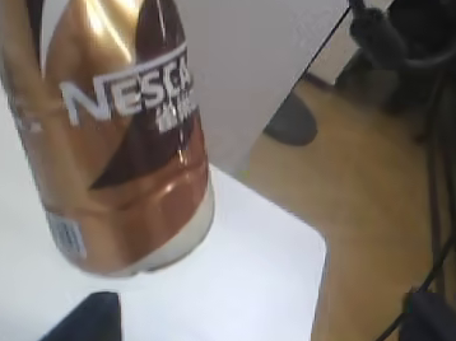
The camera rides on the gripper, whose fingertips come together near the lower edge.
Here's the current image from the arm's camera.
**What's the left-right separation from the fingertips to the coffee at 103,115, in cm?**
4.8 cm to the left

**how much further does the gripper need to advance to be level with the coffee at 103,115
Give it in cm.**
8.4 cm

